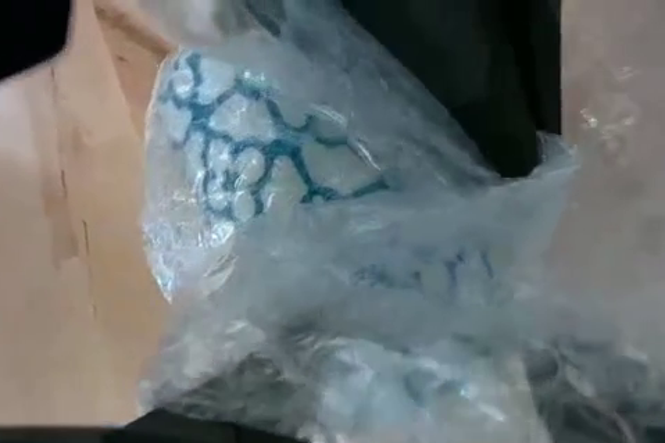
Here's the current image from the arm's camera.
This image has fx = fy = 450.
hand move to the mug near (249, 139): 0.04 metres left, 0.05 metres up, 0.01 metres back
